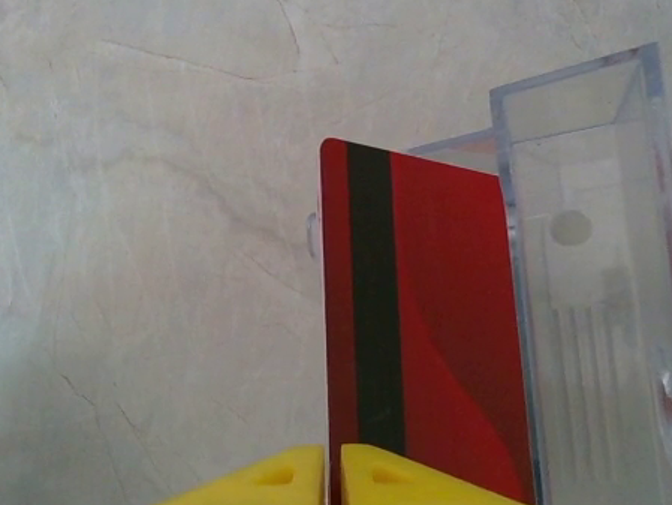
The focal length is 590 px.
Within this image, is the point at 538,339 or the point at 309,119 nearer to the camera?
the point at 538,339

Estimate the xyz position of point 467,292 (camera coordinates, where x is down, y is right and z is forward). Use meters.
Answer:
(0.008, 0.028, 0.124)

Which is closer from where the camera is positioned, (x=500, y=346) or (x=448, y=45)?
(x=500, y=346)

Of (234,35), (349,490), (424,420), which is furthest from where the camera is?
(234,35)

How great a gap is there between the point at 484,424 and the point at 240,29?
18.9 centimetres

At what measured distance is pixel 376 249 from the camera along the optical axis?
0.370 ft

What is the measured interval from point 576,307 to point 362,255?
91 millimetres

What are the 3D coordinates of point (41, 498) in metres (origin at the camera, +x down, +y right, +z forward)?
(0.122, -0.146, 0.285)

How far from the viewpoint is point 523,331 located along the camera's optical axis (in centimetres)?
17.9

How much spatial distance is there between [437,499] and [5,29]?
13.98 inches

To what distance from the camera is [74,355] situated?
27.9 centimetres

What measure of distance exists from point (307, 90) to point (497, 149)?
7.7 centimetres

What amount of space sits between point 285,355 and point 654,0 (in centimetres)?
16.4

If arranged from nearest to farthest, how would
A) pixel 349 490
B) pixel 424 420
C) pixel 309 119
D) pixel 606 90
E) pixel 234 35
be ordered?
1. pixel 349 490
2. pixel 424 420
3. pixel 606 90
4. pixel 309 119
5. pixel 234 35

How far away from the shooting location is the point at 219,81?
0.800ft

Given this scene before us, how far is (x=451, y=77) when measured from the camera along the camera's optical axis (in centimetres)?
19.6

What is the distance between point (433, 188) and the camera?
12.4 centimetres

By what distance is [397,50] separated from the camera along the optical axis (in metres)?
0.205

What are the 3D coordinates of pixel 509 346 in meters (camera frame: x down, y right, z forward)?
(0.020, 0.037, 0.127)

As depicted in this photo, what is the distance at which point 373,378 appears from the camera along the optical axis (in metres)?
0.106

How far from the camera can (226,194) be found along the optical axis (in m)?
0.239

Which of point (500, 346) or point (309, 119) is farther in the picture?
point (309, 119)

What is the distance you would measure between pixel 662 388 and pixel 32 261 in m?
0.284
